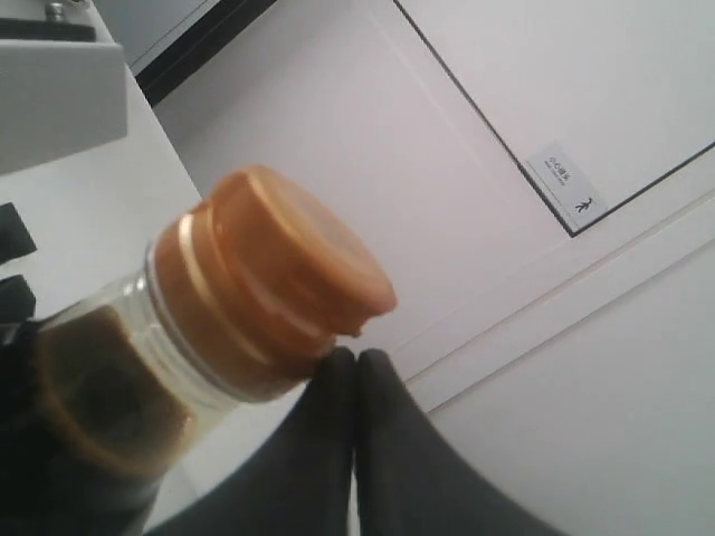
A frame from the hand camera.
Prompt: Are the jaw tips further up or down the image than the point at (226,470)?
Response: Up

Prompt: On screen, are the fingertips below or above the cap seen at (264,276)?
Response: Below

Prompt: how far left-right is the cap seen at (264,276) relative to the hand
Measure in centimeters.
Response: Left by 1.6 centimeters

